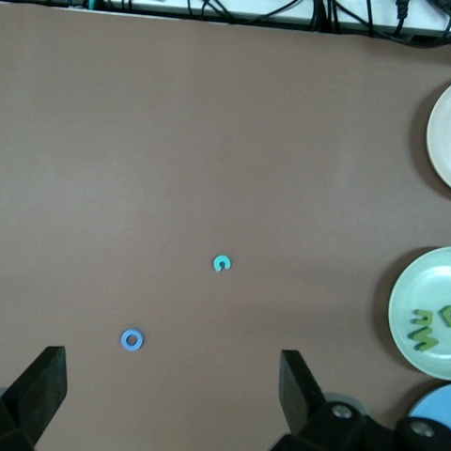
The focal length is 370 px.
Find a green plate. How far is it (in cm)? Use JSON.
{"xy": [441, 314], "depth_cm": 55.4}
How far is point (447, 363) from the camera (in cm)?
55.1
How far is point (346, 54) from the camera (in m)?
0.564
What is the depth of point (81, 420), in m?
0.570
